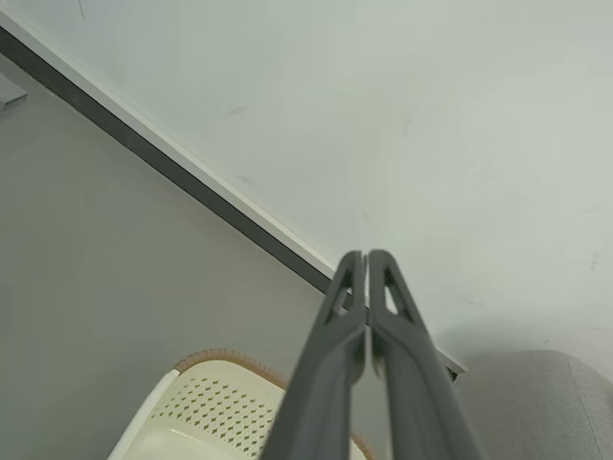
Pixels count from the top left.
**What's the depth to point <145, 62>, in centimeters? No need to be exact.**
64

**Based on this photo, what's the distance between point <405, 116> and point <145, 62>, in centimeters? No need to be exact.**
41

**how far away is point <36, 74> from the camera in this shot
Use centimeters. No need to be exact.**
68

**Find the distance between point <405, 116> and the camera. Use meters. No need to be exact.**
0.59

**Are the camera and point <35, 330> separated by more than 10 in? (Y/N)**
Y

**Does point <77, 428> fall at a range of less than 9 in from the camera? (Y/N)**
N

